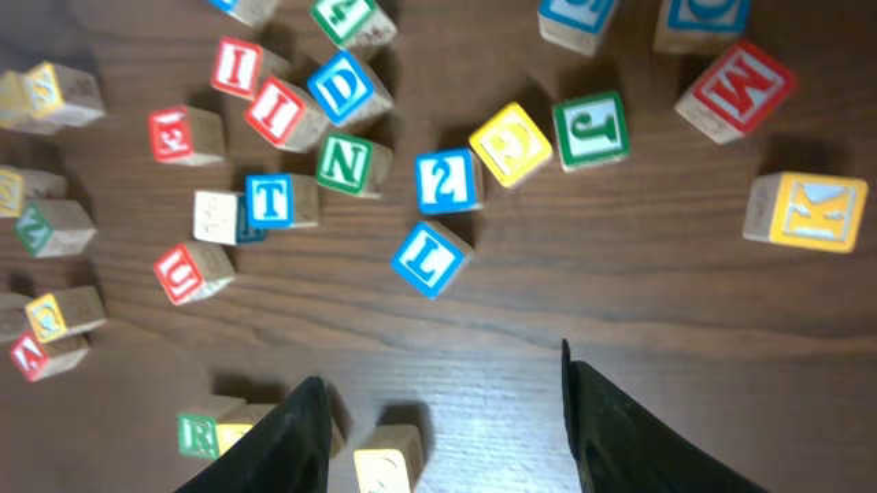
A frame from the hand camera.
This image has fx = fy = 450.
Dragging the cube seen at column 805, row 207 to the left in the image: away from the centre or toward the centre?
toward the centre
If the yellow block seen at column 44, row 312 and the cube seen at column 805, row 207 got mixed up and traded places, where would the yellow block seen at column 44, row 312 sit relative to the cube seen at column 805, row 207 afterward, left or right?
right
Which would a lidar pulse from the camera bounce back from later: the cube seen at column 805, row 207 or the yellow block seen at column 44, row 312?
the yellow block
